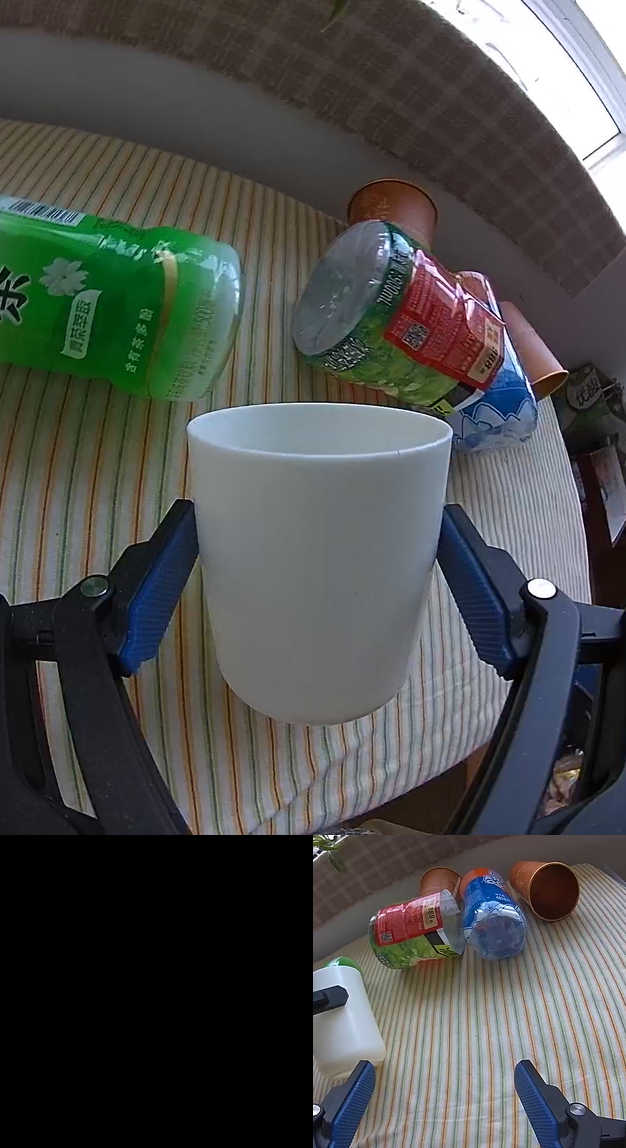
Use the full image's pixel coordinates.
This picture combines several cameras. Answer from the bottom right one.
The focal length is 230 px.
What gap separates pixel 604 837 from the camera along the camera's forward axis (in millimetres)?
322

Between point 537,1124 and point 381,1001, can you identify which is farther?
point 381,1001

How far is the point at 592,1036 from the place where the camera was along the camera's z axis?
0.17 m

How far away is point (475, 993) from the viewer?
234 mm

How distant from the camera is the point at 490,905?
0.686 ft

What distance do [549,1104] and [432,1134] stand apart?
12.3 centimetres

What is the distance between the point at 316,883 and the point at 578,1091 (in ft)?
1.74

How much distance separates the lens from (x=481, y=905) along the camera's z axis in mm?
213

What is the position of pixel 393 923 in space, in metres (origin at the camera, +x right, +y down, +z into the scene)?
(-0.081, -0.075, 0.235)

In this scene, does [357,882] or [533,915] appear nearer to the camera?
[533,915]

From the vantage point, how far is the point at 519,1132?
140 millimetres

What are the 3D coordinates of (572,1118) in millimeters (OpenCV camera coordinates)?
(37, 43, 66)

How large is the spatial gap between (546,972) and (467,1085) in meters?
0.13

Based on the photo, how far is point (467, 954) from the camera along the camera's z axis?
275mm

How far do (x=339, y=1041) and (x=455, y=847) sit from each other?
0.36 meters

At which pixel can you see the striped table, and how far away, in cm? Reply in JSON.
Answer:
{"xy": [600, 1034], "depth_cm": 16.3}

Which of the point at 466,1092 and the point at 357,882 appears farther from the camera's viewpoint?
the point at 357,882

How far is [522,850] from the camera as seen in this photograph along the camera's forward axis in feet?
1.18
